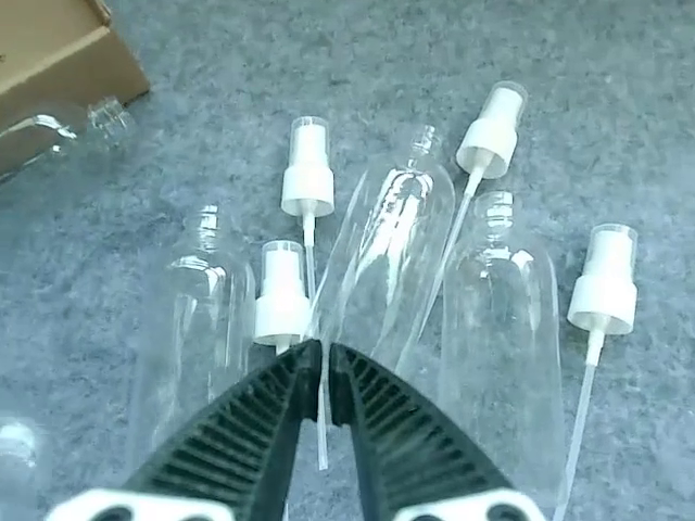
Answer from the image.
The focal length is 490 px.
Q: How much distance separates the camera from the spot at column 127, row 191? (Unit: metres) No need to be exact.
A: 0.23 metres
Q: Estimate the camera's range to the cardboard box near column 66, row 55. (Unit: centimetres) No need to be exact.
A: 21 centimetres
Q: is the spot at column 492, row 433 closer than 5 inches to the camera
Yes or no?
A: No
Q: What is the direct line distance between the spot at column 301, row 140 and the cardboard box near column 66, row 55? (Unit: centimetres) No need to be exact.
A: 10 centimetres
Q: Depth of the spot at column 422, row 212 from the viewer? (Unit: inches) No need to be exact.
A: 9 inches
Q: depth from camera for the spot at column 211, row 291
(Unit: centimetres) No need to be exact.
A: 21 centimetres
